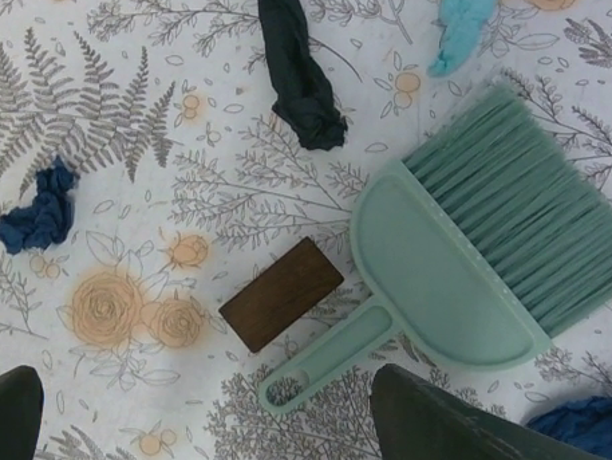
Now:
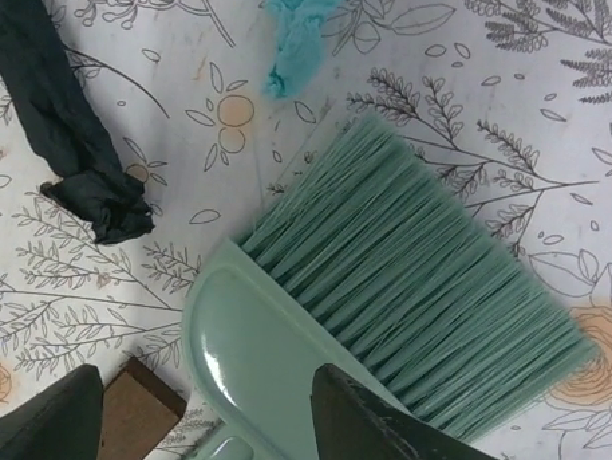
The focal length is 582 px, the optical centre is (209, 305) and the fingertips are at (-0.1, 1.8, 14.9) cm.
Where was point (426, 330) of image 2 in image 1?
[533, 237]
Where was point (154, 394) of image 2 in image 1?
[319, 269]
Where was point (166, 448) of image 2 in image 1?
[318, 319]
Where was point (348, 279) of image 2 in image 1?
[477, 194]
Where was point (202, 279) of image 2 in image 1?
[371, 186]
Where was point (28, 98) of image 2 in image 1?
[281, 45]
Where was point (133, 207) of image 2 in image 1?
[337, 122]
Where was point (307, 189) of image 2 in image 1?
[453, 131]
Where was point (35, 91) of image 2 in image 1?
[287, 40]
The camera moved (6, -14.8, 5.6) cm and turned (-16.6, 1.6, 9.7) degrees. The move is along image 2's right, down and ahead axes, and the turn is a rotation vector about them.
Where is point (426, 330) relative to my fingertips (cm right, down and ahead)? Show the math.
In image 1: (533, 237)
Lens distortion: small
Without the rotation = (533, 237) rotated by (16.6, -1.6, -9.7) degrees = (509, -1)
Parallax in y = -1 - 330 = -331 px
Pixels from centre = -1 - 305 = -306 px
Depth = (focal length * move down - pixels from centre * move ahead) / parallax = (582 * (-14.8) - (-306) * 5.6) / (-331) = (-8613.6 - (-1713.6)) / (-331) = -6900 / (-331) = 20.8 cm
Right of the camera = (x - centre x) * depth / focal length = (426 - 209) * 20.8 / 582 = 7.8 cm
Down from the camera = (y - centre y) * depth / focal length = (330 - 305) * 20.8 / 582 = 0.9 cm
Offset = (right, down, depth) - fingertips = (7.8, 0.9, 20.8) - (-0.1, 1.8, 14.9) = (7.9, -0.9, 5.9) cm
Between the fingers? no
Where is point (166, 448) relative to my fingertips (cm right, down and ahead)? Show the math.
In image 1: (318, 319)
Lens distortion: small
Without the rotation = (318, 319) rotated by (16.6, -1.6, -9.7) degrees = (291, 130)
Parallax in y = 130 - 448 = -318 px
Pixels from centre = 130 - 305 = -175 px
Depth = (focal length * move down - pixels from centre * move ahead) / parallax = (582 * (-14.8) - (-175) * 5.6) / (-318) = (-8613.6 - (-980)) / (-318) = -7633.6 / (-318) = 24.0 cm
Right of the camera = (x - centre x) * depth / focal length = (166 - 209) * 24.0 / 582 = -1.8 cm
Down from the camera = (y - centre y) * depth / focal length = (448 - 305) * 24.0 / 582 = 5.9 cm
Offset = (right, down, depth) - fingertips = (-1.8, 5.9, 24.0) - (-0.1, 1.8, 14.9) = (-1.7, 4.1, 9.1) cm
Between the fingers? no
